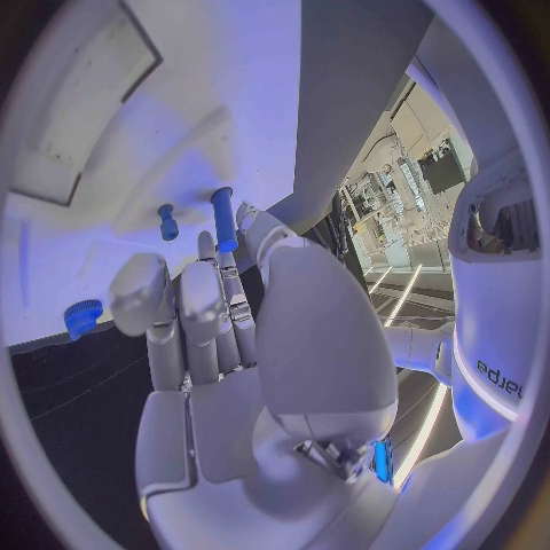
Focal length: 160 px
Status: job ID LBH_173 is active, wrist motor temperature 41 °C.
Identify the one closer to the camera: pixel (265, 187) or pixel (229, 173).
Pixel (229, 173) is in front.
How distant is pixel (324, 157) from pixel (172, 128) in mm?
Approximately 184 mm.
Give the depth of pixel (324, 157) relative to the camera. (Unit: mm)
Approximately 177 mm.
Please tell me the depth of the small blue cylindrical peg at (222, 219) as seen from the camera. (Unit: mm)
That's 120 mm.
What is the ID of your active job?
The active job ID is LBH_173.
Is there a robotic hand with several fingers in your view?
Yes, there is.
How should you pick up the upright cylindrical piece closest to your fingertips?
Close your thumb and fingers gently around its sides, then lift it straight up without knocking the other pieces.
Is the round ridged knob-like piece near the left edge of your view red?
No, it's blue.
